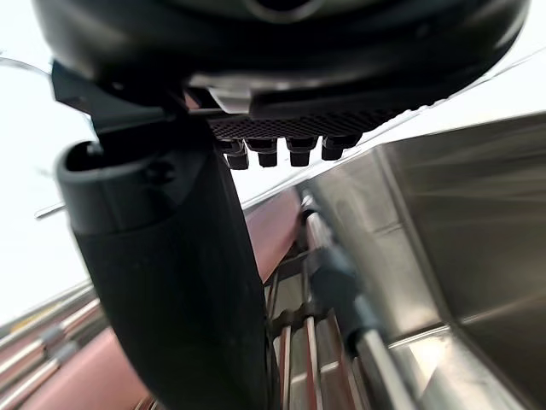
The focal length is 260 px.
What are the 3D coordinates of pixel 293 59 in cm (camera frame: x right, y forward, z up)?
(0.3, 4.9, 2.8)

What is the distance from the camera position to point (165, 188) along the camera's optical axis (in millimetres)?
48

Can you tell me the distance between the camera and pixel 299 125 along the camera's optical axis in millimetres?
76

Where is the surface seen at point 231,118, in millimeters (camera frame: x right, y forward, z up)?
(-12, 69, 24)

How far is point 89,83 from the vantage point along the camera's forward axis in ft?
0.16

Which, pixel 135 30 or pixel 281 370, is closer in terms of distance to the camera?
pixel 135 30

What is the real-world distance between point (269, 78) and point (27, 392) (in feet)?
0.41

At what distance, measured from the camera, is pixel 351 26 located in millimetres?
44

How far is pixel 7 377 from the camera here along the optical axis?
0.09m

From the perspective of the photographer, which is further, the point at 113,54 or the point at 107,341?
the point at 107,341

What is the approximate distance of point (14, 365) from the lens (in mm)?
94

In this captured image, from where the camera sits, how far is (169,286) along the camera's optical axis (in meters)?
0.05

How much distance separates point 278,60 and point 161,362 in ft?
0.21

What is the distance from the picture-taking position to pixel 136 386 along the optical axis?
0.08 metres

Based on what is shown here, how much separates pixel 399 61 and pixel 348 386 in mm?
79

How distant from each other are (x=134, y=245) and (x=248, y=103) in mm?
39

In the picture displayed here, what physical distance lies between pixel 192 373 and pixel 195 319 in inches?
0.53

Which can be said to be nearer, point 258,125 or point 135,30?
point 135,30

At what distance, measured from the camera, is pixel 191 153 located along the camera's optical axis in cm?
5.2

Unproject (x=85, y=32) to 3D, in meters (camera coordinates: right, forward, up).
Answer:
(-0.032, 0.043, 0.030)

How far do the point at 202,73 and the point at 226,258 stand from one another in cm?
3.8
